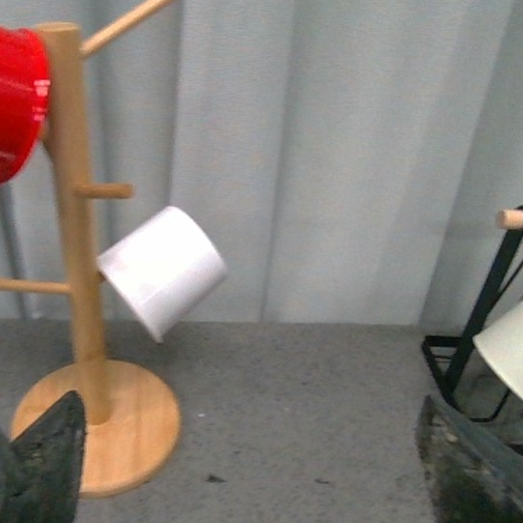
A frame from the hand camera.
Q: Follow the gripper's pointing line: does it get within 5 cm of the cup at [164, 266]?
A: No.
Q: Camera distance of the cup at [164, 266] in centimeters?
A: 35.4 cm.
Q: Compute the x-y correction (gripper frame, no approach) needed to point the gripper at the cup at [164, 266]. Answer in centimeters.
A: Left: 2.8 cm, down: 8.6 cm.
